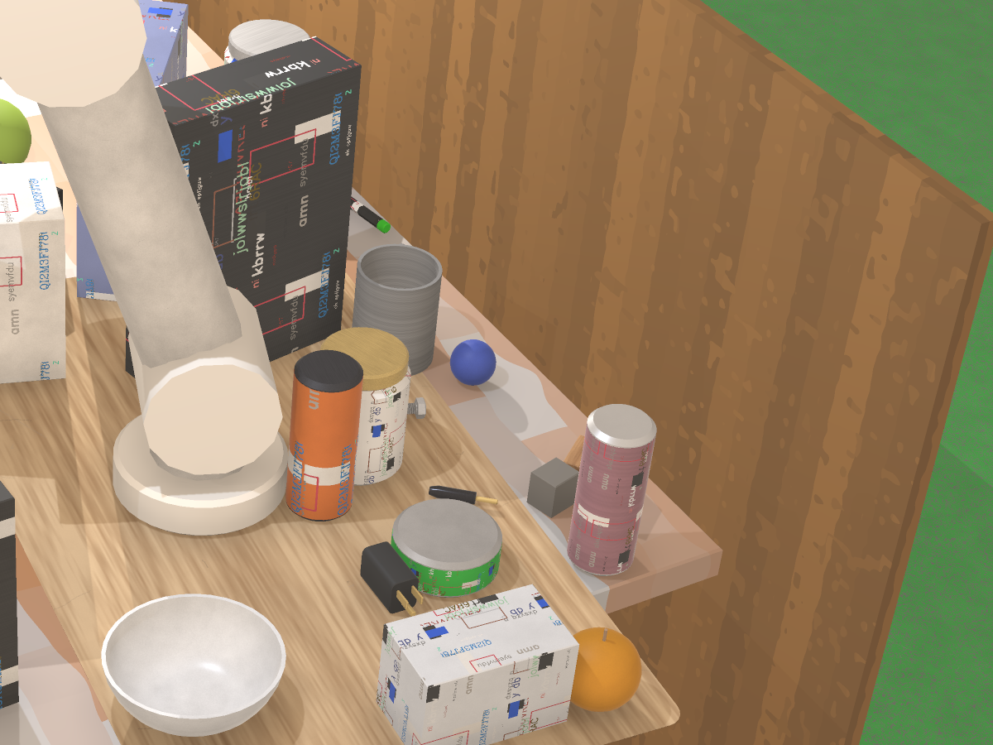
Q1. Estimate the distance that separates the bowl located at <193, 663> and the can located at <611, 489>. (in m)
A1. 0.34 m

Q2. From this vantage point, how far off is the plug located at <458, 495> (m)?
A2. 1.86 m

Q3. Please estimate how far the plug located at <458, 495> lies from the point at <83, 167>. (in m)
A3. 0.43 m

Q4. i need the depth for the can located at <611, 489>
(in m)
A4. 1.75 m

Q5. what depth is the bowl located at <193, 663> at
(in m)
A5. 1.67 m

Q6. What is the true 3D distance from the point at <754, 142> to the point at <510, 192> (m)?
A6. 0.42 m

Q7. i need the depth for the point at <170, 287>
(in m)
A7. 1.68 m

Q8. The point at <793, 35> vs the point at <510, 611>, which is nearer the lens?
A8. the point at <510, 611>

